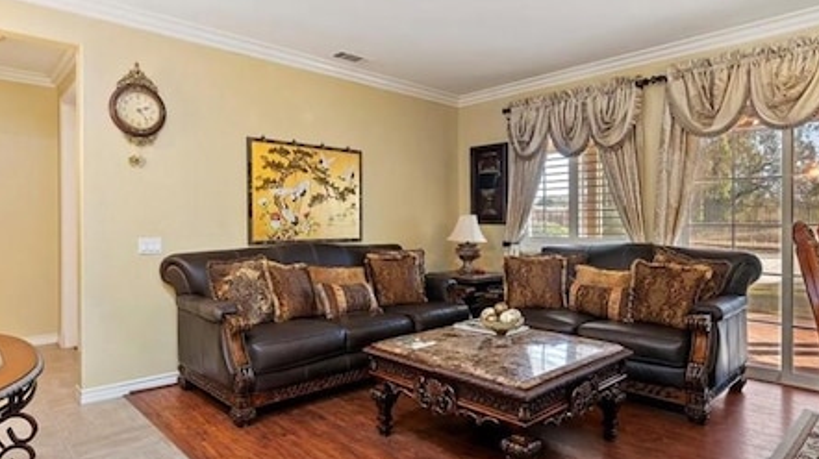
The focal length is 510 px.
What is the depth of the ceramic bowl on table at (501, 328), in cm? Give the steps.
Opposite edges: (477, 322), (524, 327)
Actual span ≈ 29.0 cm
Span in pixels = √((524 − 477)² + (327 − 322)²) = 47 px
Distance = focal length × actual span / span in pixels = 510 × 29.0 / 47 = 314.7 cm
